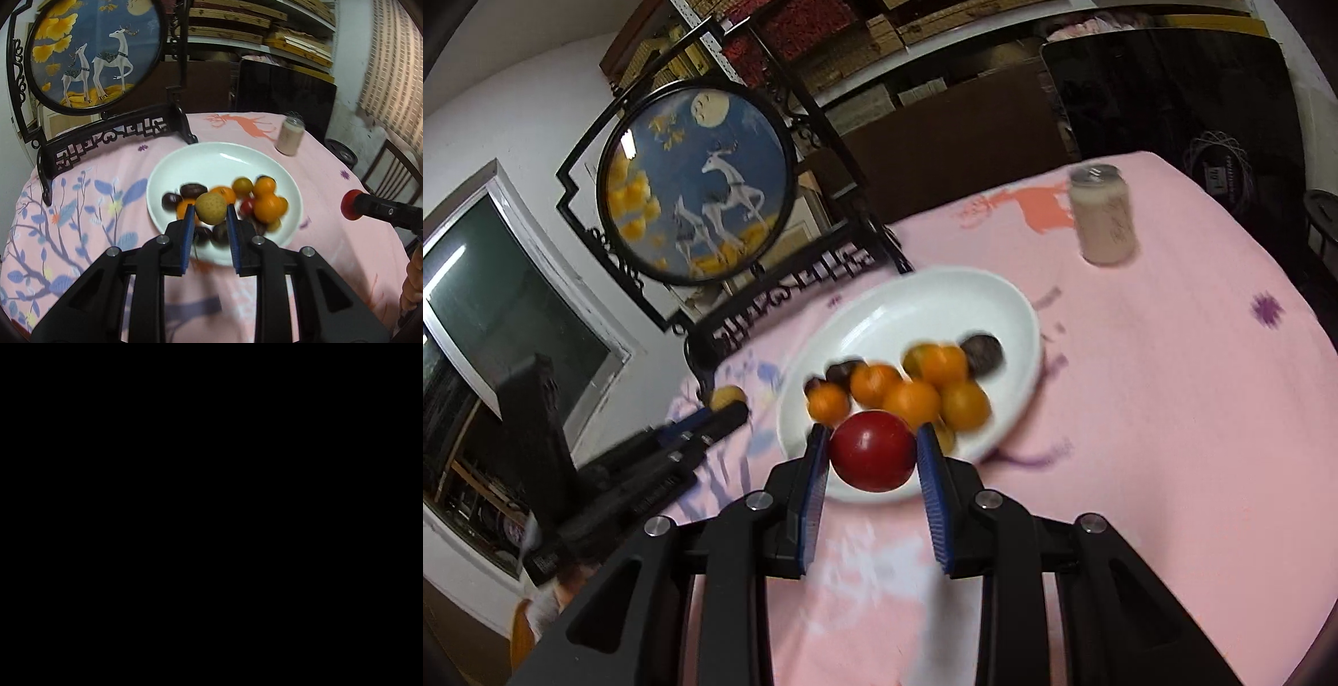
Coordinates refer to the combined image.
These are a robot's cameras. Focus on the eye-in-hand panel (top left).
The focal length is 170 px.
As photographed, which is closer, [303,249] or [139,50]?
[303,249]

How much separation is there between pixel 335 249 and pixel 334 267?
36 millimetres

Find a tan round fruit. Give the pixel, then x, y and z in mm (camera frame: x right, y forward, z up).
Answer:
(210, 209), at (0, 118, -27)

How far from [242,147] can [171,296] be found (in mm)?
308

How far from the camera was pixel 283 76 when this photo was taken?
0.940 m

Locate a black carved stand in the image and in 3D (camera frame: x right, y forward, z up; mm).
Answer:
(95, 51), at (-215, 191, 222)

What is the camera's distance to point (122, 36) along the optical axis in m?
0.207

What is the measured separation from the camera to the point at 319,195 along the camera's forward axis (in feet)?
0.994

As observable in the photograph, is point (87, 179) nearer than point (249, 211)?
No

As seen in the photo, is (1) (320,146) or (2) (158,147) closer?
(2) (158,147)

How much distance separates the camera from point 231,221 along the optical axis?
0.336 feet

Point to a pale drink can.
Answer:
(289,138)

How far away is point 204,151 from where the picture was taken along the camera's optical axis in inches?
13.56

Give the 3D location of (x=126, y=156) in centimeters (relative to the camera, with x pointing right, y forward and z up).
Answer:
(-19.3, 34.5, 3.3)

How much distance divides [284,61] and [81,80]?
1.400m

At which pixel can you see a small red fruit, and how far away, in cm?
[247,205], 24.0 cm

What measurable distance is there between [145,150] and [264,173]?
27.3 cm

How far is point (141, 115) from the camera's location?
0.341 meters

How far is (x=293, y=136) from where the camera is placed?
37.2 cm

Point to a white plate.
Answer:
[223, 156]

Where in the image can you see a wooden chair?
[391,167]

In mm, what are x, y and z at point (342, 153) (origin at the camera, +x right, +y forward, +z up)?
(1084, 1058, 139)

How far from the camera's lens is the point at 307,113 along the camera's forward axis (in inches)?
45.40
